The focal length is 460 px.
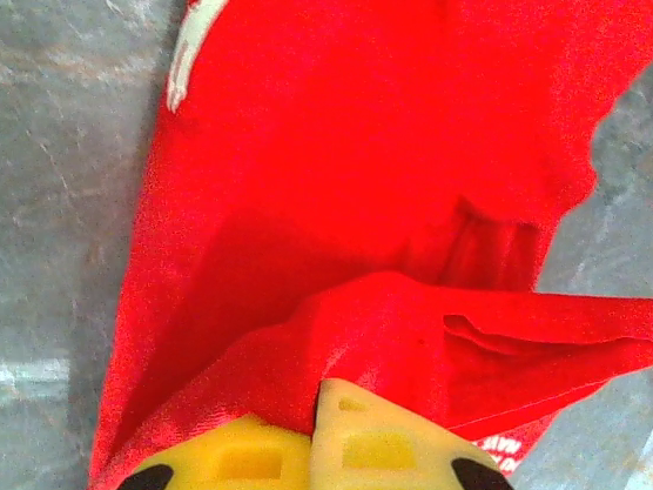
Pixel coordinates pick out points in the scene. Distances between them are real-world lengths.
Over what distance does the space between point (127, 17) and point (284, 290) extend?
4.07 inches

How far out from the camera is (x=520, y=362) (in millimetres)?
188

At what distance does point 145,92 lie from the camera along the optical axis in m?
0.136

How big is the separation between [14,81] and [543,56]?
0.631 feet

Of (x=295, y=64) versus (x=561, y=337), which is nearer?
(x=295, y=64)

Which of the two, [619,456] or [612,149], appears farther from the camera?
[619,456]

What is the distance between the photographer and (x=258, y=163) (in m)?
0.155

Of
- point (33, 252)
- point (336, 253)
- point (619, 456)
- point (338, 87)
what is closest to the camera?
point (33, 252)

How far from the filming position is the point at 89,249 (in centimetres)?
14.2

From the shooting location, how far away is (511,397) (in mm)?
181

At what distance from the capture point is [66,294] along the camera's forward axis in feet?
0.467

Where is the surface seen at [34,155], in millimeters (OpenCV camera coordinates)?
(-82, -25, 125)

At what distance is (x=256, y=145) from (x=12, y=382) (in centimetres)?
10.8

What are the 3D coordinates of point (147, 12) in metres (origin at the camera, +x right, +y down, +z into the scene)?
(-0.052, -0.067, 0.129)

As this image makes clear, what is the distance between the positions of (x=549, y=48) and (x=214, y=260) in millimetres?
161

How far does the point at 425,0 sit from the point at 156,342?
15.1cm

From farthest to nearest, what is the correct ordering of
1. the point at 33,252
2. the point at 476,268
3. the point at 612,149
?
the point at 612,149 > the point at 476,268 > the point at 33,252

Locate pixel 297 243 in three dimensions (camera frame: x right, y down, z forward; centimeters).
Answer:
(-1.1, 0.0, 17.4)

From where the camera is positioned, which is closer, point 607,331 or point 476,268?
point 607,331

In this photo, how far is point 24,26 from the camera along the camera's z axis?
11.4 cm

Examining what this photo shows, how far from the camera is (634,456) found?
0.591 metres

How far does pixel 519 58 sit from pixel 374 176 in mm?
78

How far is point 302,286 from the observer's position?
17.8 centimetres
